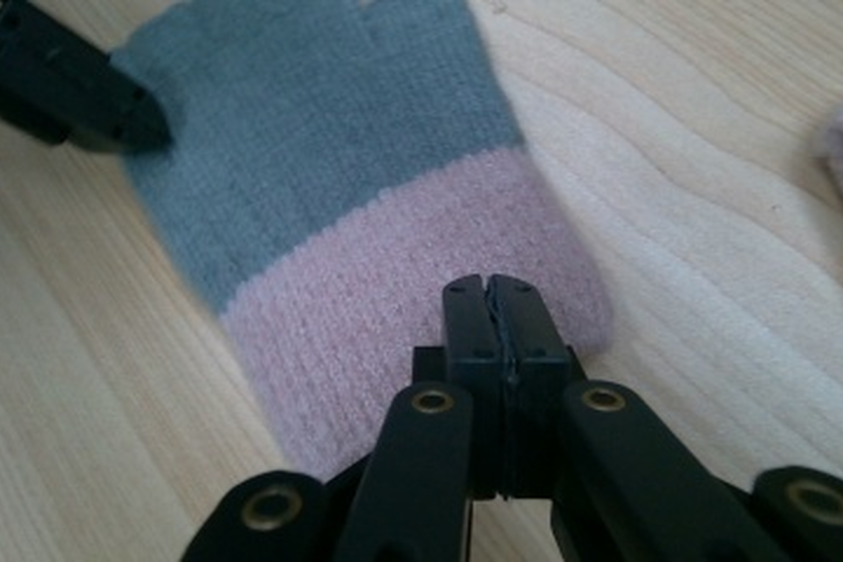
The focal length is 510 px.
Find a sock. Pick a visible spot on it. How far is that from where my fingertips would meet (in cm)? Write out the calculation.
Where the fingertips would meet: pixel (482, 310), depth ~ 11.2 cm
Sock: pixel (340, 190), depth ~ 13.5 cm
Ahead = object depth - fingertip depth = 13.5 - 11.2 = 2.3 cm
Right of the fingertips ~ -3.6 cm
Down from the fingertips ~ -3.0 cm
Distance = sqrt(ahead**2 + right**2 + down**2) = sqrt(2.3**2 + (-3.6)**2 + (-3.0)**2) = 5.2 cm
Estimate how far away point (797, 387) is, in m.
0.11
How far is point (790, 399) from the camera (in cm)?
11.2
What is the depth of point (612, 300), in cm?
12.3
